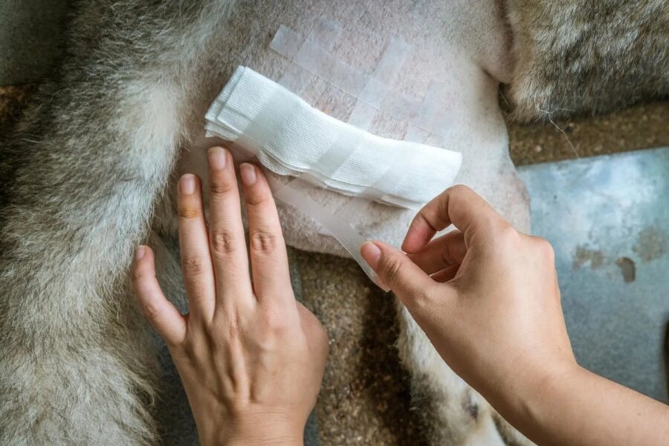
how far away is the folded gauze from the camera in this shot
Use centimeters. 37.5cm
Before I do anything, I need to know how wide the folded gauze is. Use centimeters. 3.4cm
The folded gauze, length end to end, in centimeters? 12.5cm
